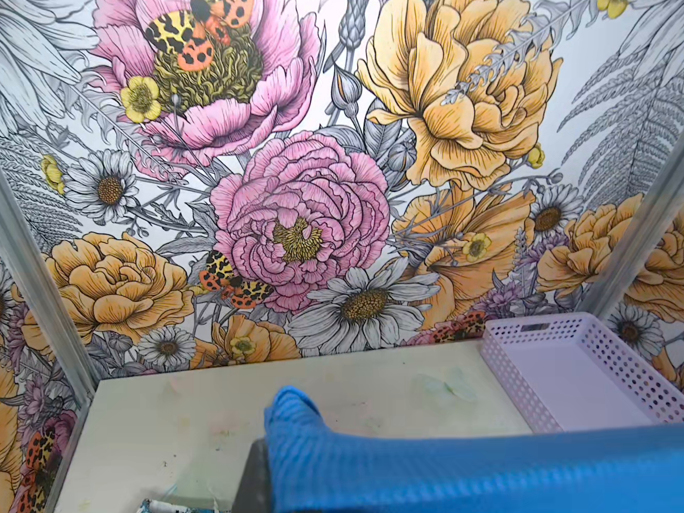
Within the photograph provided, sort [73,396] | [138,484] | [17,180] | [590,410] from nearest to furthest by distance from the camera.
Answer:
[17,180] < [138,484] < [73,396] < [590,410]

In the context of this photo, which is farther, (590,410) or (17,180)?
(590,410)

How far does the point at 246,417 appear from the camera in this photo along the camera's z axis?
687mm

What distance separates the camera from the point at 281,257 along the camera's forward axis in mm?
680

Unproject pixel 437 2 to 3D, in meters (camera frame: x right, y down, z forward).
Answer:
(0.128, -0.336, 0.535)

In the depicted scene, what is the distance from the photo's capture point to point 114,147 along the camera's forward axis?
495 millimetres

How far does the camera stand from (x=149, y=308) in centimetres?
66.0

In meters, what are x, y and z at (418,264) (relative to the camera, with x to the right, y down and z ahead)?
(0.150, 0.016, 0.777)

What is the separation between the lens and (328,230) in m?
0.677

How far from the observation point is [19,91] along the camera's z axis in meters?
0.421

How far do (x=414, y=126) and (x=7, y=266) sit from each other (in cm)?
72.1

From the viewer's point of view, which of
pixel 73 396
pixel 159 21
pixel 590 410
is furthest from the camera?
pixel 590 410

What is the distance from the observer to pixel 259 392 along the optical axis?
0.734 m

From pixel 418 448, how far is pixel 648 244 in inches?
38.16

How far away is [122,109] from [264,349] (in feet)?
1.785

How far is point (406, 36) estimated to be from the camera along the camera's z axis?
0.546m

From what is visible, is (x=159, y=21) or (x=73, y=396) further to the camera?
(x=73, y=396)

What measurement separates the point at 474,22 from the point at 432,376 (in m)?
0.628

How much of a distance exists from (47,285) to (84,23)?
42.3 cm

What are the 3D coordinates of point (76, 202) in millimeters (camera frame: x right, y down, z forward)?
(-446, -85, 516)

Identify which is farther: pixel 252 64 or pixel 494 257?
pixel 494 257

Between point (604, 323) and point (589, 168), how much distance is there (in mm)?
403

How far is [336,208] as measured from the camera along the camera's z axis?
65.7cm
